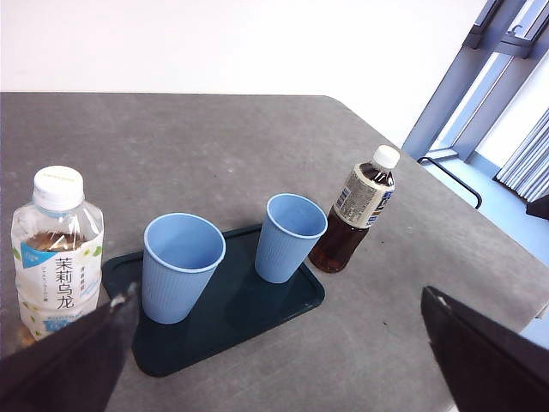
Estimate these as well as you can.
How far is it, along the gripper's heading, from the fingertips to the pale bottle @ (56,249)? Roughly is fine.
144 mm.
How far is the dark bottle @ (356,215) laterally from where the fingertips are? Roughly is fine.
105 mm to the right.
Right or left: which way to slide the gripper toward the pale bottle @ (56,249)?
Left.
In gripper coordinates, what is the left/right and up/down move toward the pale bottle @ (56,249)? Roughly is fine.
160 mm to the left and 54 mm down.
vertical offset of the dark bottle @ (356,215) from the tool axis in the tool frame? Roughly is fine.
133 mm down.
